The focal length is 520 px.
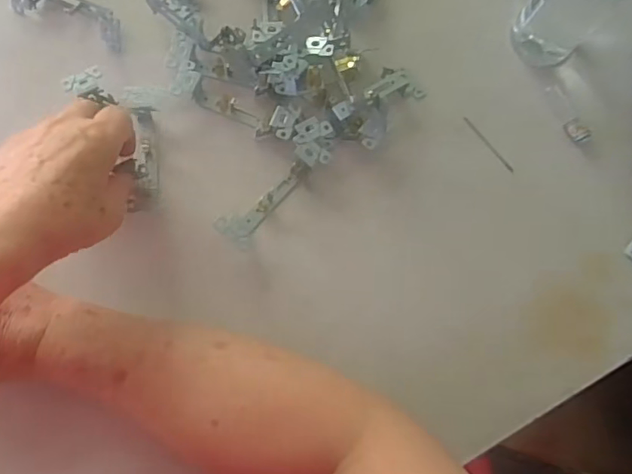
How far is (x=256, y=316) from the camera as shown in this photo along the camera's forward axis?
408 millimetres

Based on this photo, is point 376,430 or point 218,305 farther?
point 218,305

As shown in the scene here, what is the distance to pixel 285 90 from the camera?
1.401 ft

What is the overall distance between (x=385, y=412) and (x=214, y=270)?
169mm

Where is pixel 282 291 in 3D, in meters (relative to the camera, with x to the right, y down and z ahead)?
(-0.028, 0.043, 0.415)

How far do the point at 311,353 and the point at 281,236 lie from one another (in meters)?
0.095

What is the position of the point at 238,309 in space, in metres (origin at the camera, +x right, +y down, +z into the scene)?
(-0.062, 0.057, 0.407)

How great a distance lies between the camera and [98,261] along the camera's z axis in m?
0.390

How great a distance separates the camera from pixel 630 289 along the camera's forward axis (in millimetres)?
441

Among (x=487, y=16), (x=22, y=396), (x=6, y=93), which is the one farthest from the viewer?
(x=487, y=16)

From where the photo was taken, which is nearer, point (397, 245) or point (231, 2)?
point (397, 245)

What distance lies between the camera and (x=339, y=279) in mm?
417

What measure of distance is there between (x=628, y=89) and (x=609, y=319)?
7.99 inches

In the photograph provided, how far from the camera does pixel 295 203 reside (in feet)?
1.400

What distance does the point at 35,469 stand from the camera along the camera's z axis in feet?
1.224

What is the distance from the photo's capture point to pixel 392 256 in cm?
41.9

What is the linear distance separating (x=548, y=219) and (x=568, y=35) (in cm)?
15.6

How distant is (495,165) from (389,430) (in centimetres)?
25.0

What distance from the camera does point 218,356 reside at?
338mm

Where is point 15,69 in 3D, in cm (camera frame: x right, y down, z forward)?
(-26.6, -14.8, 43.6)

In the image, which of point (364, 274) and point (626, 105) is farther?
point (626, 105)

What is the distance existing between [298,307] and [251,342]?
0.069 meters

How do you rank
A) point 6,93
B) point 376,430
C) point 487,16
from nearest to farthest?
1. point 376,430
2. point 6,93
3. point 487,16
